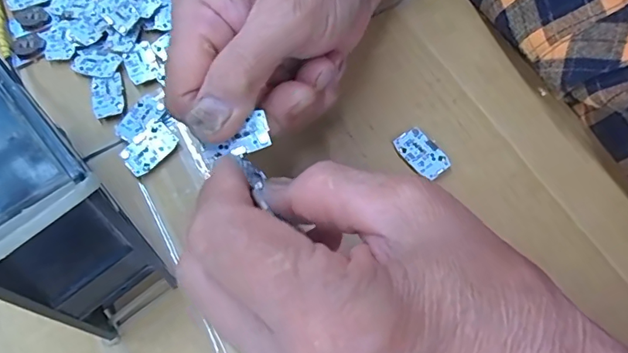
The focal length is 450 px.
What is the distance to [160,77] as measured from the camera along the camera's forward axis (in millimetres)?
268

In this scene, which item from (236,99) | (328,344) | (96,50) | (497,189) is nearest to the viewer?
(328,344)

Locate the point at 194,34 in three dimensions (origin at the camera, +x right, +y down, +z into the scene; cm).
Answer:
(-5.0, -5.9, 18.9)

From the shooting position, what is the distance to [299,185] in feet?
0.518

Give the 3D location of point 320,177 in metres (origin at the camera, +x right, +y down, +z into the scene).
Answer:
(0.002, 0.000, 0.155)

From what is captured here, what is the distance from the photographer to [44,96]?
26.8 cm

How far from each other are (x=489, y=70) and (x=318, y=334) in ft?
0.721

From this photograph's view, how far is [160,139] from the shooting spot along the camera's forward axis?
24.9cm

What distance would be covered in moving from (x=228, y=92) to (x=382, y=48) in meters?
0.132

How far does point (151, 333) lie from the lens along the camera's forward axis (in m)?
0.218

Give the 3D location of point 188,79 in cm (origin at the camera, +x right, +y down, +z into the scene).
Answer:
(-5.3, -4.1, 19.2)

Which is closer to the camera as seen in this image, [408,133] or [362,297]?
[362,297]

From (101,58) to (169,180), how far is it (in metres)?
0.091

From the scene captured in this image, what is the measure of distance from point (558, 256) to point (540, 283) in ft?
0.366

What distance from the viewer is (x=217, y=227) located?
0.413 ft

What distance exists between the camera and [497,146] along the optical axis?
252 mm

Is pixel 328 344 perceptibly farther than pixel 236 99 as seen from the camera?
No

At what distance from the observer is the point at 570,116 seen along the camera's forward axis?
259mm

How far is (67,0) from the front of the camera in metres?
0.293

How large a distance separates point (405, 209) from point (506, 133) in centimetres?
14.8

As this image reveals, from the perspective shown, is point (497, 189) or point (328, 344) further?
point (497, 189)

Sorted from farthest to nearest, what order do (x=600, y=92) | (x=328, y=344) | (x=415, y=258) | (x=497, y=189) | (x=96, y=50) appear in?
(x=96, y=50)
(x=497, y=189)
(x=600, y=92)
(x=415, y=258)
(x=328, y=344)
